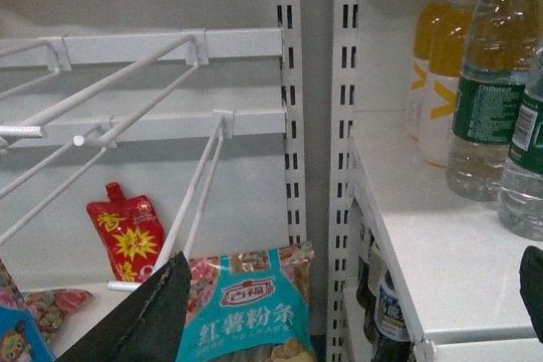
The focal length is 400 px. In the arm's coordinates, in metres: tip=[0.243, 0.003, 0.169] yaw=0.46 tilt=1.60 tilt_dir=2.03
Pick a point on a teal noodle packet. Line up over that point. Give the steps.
Teal noodle packet: at (252, 334)
Going straight down, the gripper lands: below the image
Gap right in the image: about -0.089 m
Gap up in the image: about 0.262 m
Image right, in the arm's axes = (cos(yaw), sin(yaw)) = (cos(0.46), sin(0.46)) = (0.896, 0.444)
Image up, in the arm's axes = (-sin(yaw), cos(yaw)) = (-0.444, 0.896)
Move = gap right * image right + gap up * image up = -0.089 * (0.896, 0.444) + 0.262 * (-0.444, 0.896) = (-0.196, 0.195) m
Target = tip + move = (0.243, 0.003) + (-0.196, 0.195) = (0.047, 0.198) m
Distance to move = sqrt((-0.196)^2 + 0.195^2) = 0.276 m
Already lined up (within 0.02 m)? 0.276 >= 0.02, so no
